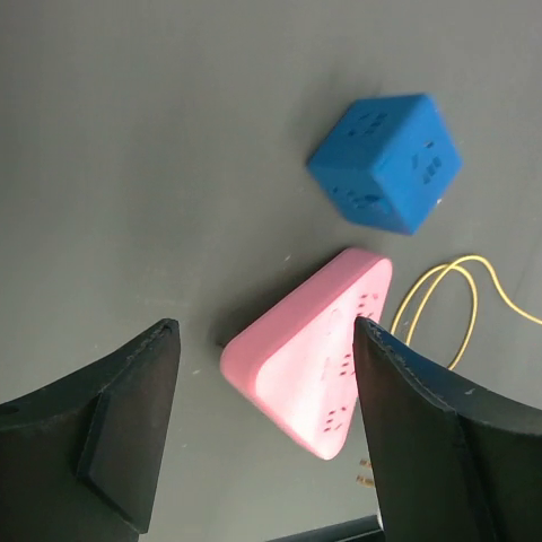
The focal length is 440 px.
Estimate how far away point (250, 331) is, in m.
0.258
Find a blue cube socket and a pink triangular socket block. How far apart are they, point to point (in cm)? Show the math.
Blue cube socket: pixel (387, 160), depth ≈ 23.7 cm
Pink triangular socket block: pixel (290, 361), depth ≈ 25.3 cm
Gap across the image ≈ 12.3 cm
Depth gap = 25.3 - 23.7 = 1.6 cm
Total distance = sqrt(gap across the image^2 + depth gap^2) = sqrt(12.3^2 + 1.6^2) = 12.4 cm
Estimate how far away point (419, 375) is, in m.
0.094
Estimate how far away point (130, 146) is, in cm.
22.0
